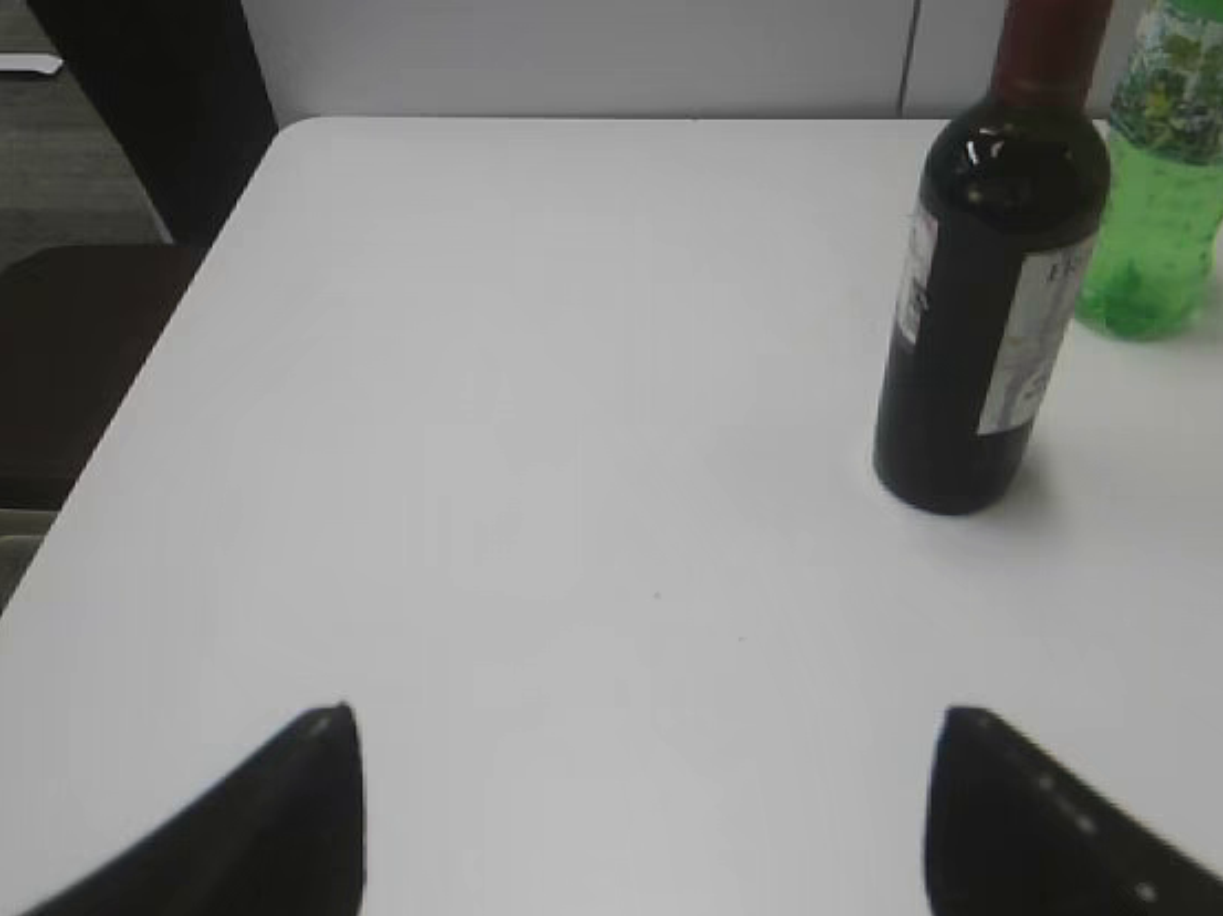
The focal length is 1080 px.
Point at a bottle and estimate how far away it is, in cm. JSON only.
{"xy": [1016, 182], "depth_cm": 33.1}
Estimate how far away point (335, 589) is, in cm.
41.8
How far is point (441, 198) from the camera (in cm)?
60.3
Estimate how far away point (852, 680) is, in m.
0.381
